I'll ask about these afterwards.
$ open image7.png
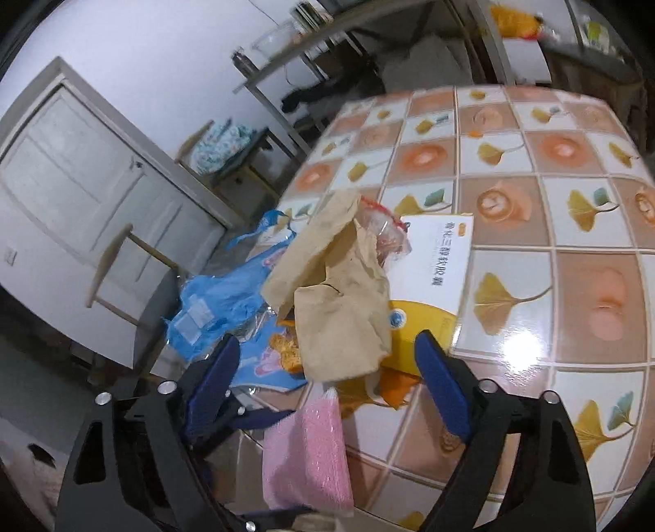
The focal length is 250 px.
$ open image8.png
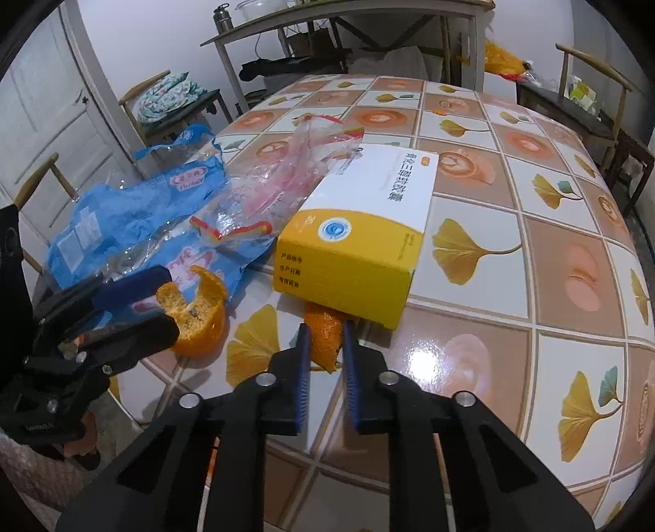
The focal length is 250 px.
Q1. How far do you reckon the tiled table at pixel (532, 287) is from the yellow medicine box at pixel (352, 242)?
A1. 12.1 cm

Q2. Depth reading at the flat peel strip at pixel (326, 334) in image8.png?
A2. 12.5 cm

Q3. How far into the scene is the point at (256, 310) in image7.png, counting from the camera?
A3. 29.3 cm

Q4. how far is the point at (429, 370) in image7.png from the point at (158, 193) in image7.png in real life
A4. 189.8 cm

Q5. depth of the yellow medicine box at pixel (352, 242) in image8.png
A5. 12.0 cm

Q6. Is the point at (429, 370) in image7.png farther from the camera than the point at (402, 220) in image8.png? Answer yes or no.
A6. No

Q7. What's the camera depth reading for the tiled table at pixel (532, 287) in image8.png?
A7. 11.9 cm

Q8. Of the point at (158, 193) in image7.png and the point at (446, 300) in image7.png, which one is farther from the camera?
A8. The point at (158, 193) in image7.png

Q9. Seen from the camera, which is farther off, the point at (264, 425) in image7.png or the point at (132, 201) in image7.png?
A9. The point at (132, 201) in image7.png

